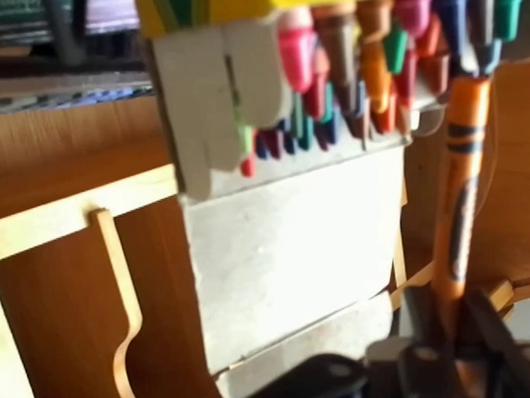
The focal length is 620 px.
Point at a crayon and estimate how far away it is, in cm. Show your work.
Pixel: (295, 19)
Edges: (294, 7), (300, 93)
Size in the image = √((300 − 294)² + (93 − 7)²) = 86 px
Actual size ≈ 1.4 cm
Distance = focal length × actual size ÷ size in the image = 620 × 1.4 ÷ 86 = 10.1 cm
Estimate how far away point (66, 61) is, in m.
0.173
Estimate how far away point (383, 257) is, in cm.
19.9
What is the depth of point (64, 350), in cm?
38.0
